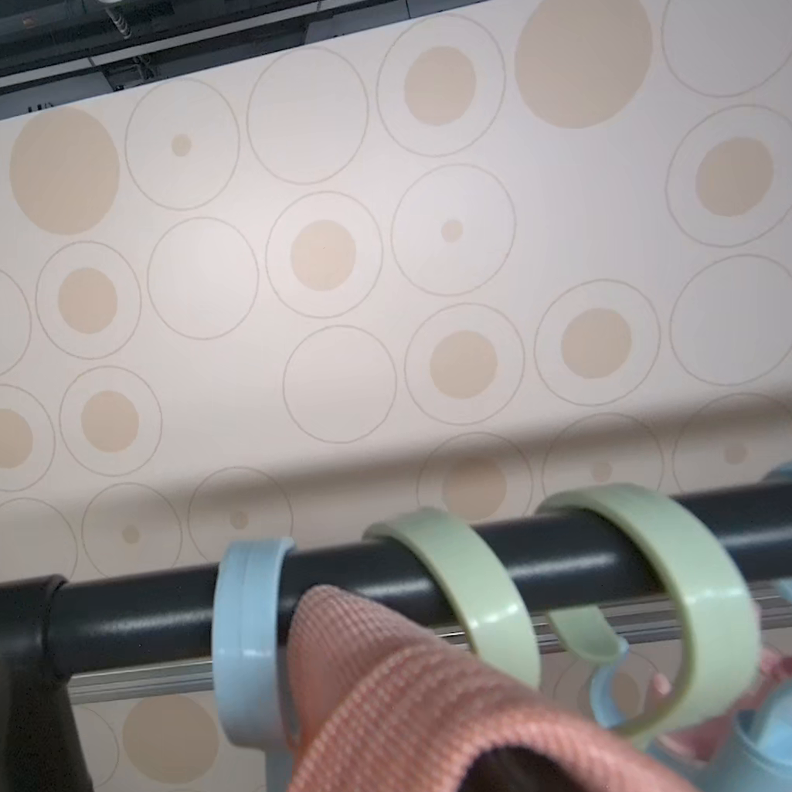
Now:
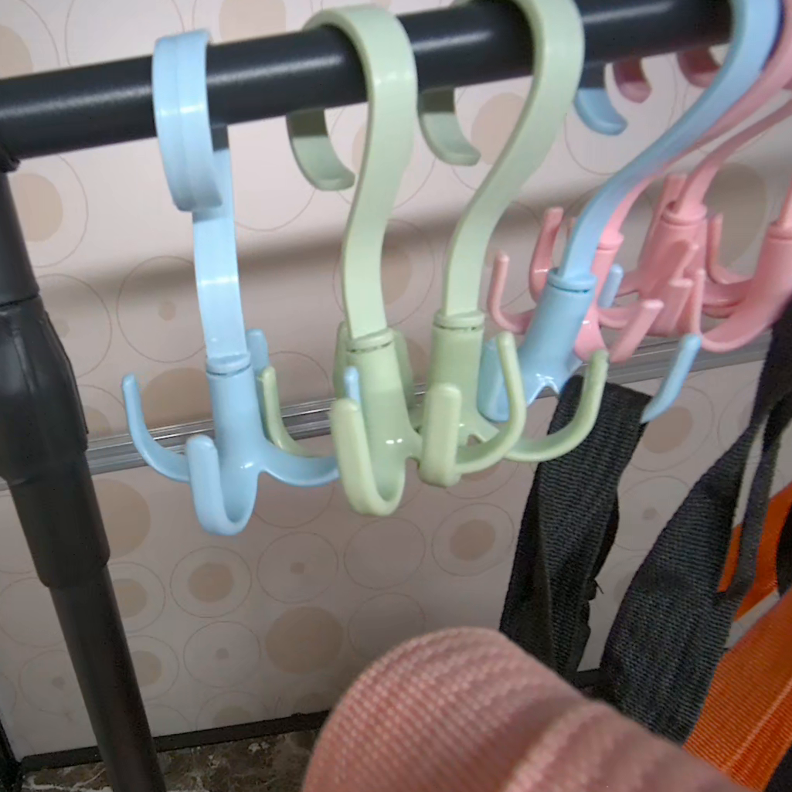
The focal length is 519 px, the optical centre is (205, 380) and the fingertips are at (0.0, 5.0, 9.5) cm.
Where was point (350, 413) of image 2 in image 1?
out of view
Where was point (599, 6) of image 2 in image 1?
[747, 523]
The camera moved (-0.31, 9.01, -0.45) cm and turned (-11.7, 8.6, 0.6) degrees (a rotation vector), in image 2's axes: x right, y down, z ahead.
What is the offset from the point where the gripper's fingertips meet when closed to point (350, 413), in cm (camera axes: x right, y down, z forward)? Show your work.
Match in image 1: out of view, so can't triangulate
Depth: about 14.6 cm
Right of the camera = (x - centre x) * depth / focal length = (350 - 205) * 14.6 / 519 = 4.1 cm
Down from the camera = (y - centre y) * depth / focal length = (413 - 380) * 14.6 / 519 = 0.9 cm
From the fingertips = (right, down, depth) - fingertips = (4.1, 0.9, 14.6) - (0.0, 5.0, 9.5) = (4.1, -4.1, 5.1) cm
Is that point where the fingertips would close? no
